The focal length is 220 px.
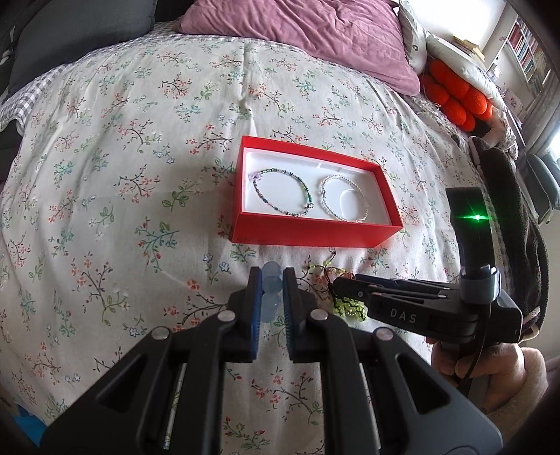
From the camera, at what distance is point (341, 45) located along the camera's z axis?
45.1cm

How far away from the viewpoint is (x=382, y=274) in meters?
0.233

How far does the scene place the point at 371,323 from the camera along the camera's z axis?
0.672ft

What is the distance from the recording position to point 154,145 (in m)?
0.231

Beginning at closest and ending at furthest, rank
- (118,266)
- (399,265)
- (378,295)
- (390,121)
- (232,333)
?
(232,333), (378,295), (118,266), (399,265), (390,121)

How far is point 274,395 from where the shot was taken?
146 mm

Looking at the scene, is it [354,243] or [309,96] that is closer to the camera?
[354,243]

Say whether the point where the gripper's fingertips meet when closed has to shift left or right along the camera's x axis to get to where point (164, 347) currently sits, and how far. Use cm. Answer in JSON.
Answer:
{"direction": "left", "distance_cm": 3.4}

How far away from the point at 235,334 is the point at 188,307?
120 millimetres

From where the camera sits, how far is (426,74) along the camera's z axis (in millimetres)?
600

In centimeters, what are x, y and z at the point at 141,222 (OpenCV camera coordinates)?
(-13.0, 0.2, 18.8)

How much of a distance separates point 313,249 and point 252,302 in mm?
153

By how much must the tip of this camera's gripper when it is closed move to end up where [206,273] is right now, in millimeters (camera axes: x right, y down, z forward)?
(-59, 14, 55)

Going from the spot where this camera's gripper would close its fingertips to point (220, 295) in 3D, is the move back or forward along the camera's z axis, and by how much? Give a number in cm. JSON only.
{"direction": "forward", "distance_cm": 5.0}

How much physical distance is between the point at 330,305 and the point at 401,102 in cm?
54.7

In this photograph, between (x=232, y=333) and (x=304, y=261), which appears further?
(x=304, y=261)

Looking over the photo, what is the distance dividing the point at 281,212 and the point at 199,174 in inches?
4.19

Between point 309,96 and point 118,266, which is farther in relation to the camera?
point 309,96

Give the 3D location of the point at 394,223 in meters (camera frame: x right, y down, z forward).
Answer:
(0.143, 0.004, 0.219)

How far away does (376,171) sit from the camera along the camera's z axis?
252mm

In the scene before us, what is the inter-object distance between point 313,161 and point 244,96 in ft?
0.581

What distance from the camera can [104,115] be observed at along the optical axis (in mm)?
250

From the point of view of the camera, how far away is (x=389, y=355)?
0.050 m

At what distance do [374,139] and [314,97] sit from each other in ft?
0.457

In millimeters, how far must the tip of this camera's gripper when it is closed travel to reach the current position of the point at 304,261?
95

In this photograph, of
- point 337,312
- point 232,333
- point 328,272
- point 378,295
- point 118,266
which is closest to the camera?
point 232,333

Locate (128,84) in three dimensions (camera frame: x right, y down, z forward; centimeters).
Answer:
(-25.1, -24.0, 26.1)
